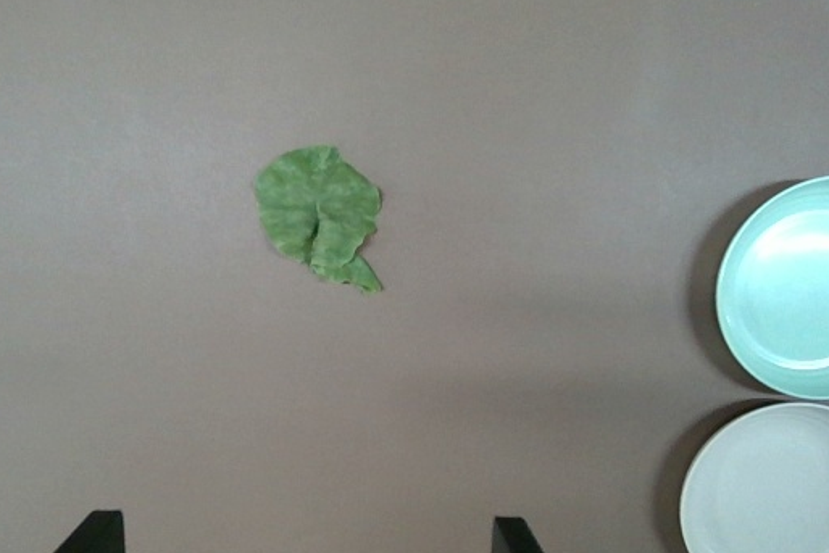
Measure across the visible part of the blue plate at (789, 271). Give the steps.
True size ≈ 18.2 cm
Edges: (787, 189), (787, 394)
Size in pixels = 394 − 189 = 205 px
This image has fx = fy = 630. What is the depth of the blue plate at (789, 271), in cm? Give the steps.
Distance = focal length × true size / size in pixels = 630 × 18.2 / 205 = 55.9 cm
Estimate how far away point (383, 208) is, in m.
0.57
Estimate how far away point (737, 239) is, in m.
0.54
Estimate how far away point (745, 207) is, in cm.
56.0
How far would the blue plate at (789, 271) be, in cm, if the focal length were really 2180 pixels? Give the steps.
Distance = focal length × true size / size in pixels = 2180 × 18.2 / 205 = 193.5 cm
